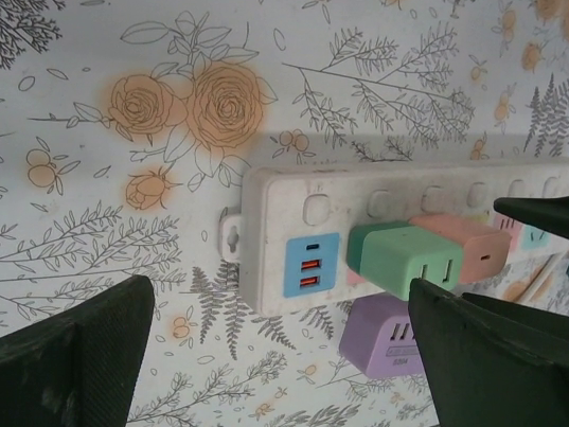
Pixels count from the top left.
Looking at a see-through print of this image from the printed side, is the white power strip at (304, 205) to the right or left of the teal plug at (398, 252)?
left

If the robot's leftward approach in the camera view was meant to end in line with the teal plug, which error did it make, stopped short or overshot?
overshot

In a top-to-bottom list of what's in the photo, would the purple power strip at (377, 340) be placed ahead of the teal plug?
no

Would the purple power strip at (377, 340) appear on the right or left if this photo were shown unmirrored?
right

